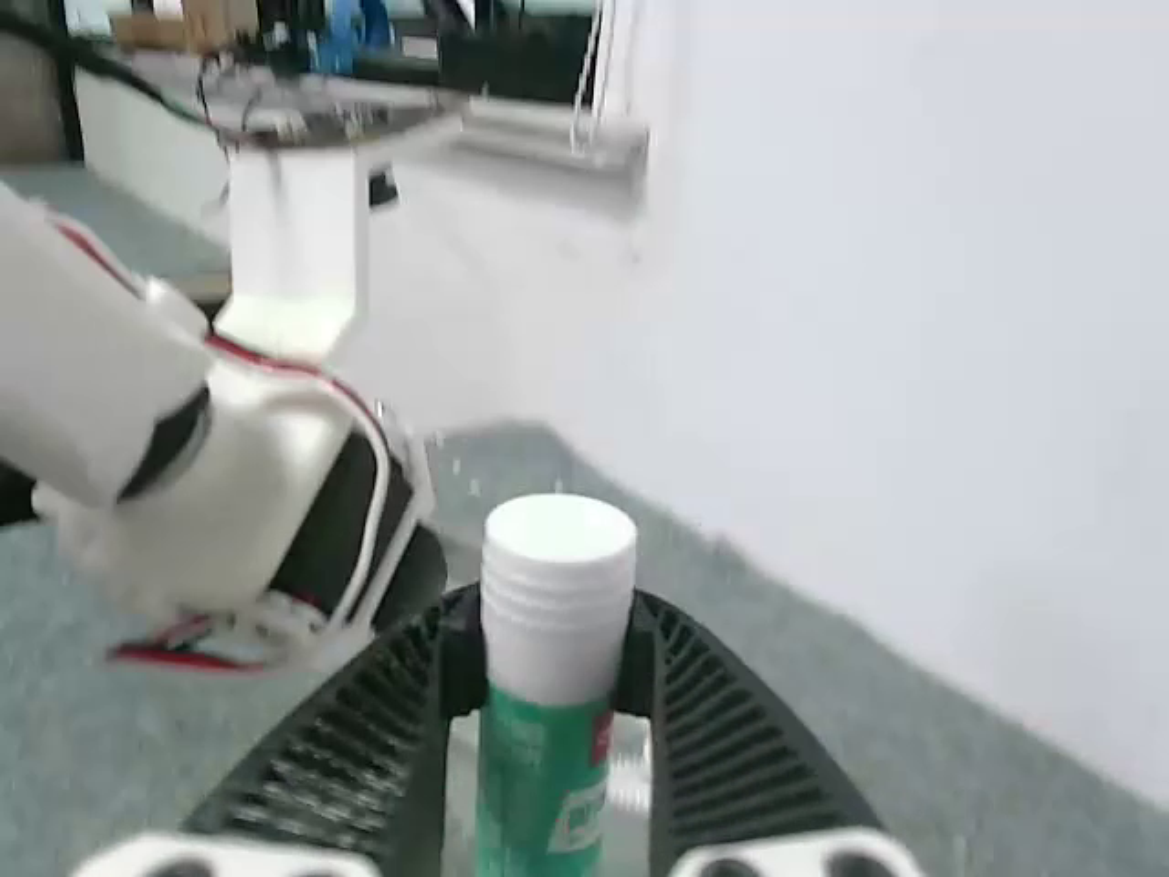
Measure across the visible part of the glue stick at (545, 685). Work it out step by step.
Actual size ≈ 1.8 cm
Edge pixels: (489, 684), (615, 687)
Size in pixels = √((615 - 489)² + (687 - 684)²) = 126 px
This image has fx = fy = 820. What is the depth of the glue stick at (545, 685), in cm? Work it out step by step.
Distance = focal length × actual size / size in pixels = 820 × 1.8 / 126 = 11.7 cm
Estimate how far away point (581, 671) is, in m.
0.114
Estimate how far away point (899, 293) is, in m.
0.490
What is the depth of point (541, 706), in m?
0.115
